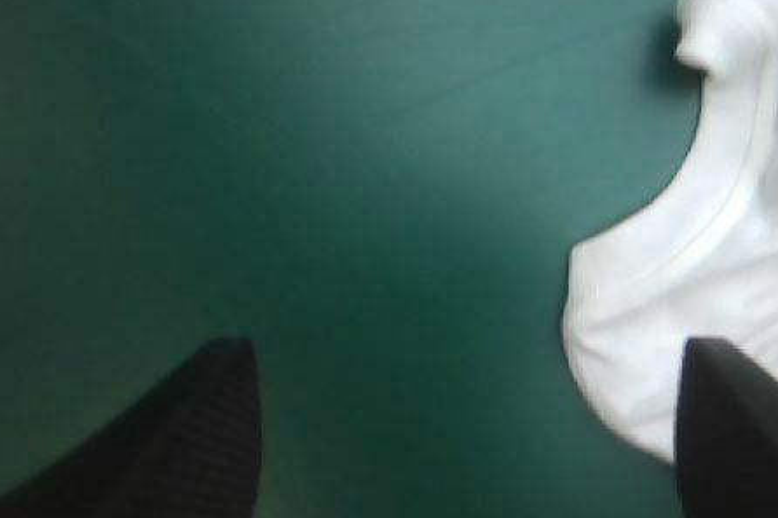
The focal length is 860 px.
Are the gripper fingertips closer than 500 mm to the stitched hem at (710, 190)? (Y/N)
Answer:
Y
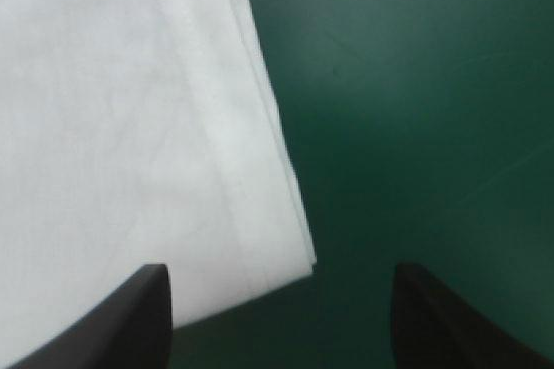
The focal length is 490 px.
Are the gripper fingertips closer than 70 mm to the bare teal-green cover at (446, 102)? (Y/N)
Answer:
N
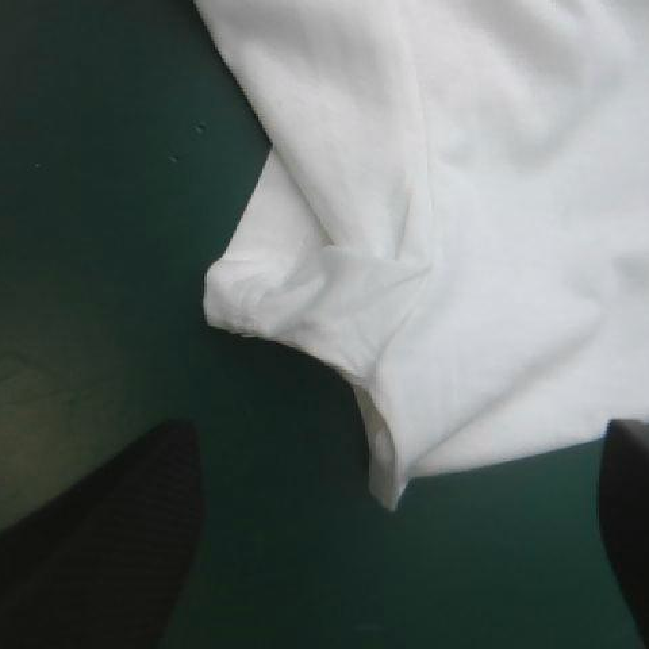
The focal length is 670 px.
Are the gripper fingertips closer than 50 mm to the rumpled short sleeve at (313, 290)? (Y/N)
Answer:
N
